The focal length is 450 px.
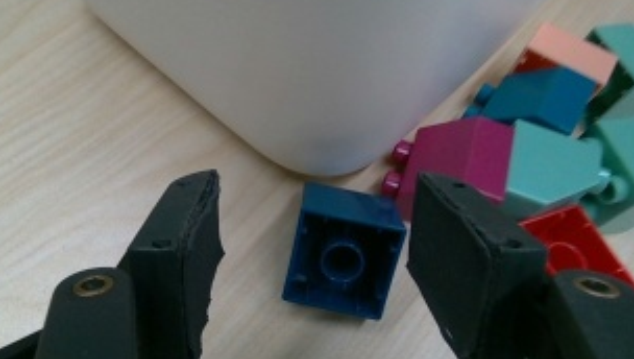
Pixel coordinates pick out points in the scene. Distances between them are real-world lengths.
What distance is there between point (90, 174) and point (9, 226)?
0.106 feet

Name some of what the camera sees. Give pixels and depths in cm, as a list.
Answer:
- white bin (328, 30): 10.7 cm

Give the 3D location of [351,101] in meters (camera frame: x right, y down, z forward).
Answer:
(0.009, -0.022, 0.128)

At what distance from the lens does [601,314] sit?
0.064 metres

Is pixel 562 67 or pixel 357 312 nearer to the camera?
pixel 357 312

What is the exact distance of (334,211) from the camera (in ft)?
0.443

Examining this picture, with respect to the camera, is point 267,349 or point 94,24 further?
point 94,24

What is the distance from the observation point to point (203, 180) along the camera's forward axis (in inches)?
3.84

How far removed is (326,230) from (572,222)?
8.2cm

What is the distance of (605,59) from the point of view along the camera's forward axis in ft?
0.608

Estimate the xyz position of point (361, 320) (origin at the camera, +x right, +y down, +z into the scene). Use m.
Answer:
(0.014, 0.046, 0.150)

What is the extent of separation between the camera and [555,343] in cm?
6.8

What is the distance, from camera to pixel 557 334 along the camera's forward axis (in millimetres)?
67

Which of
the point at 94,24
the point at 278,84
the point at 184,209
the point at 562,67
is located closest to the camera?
the point at 184,209

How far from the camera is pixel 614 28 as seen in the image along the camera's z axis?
0.645ft

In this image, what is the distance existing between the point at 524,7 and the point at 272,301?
0.153 metres

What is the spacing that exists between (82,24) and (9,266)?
0.118 meters

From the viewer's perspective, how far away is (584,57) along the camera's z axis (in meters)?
0.184
